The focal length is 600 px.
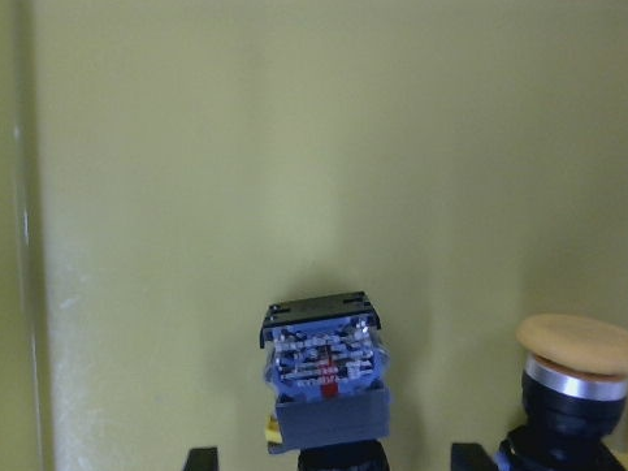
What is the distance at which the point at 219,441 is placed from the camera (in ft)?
0.699

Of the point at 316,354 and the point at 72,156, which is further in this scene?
the point at 72,156

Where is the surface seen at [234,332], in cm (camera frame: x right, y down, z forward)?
(-2.7, 3.4, 20.7)

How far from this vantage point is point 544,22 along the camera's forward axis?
196mm

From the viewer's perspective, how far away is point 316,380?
170 mm

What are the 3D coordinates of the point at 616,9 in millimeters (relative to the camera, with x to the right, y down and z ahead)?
(95, -71, 196)

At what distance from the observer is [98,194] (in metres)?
0.199

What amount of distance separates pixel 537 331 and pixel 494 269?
27 mm

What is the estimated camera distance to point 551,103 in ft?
0.654

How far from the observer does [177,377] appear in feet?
0.686

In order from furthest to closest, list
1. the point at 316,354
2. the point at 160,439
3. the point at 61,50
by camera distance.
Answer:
the point at 160,439 → the point at 61,50 → the point at 316,354

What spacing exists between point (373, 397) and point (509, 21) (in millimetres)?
124

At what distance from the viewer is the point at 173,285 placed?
0.204 m

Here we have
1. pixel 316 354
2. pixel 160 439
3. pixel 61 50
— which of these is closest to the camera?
pixel 316 354

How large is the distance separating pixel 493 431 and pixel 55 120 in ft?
0.602

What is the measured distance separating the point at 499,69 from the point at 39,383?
185mm

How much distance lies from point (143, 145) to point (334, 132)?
0.206 ft

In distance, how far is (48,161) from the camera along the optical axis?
196 mm

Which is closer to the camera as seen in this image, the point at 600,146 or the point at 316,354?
the point at 316,354

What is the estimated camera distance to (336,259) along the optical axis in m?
0.205

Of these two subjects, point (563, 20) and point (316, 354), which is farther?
point (563, 20)

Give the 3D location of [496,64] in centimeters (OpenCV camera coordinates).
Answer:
(5.8, -5.4, 19.7)

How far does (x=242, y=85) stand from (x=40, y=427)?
0.136m
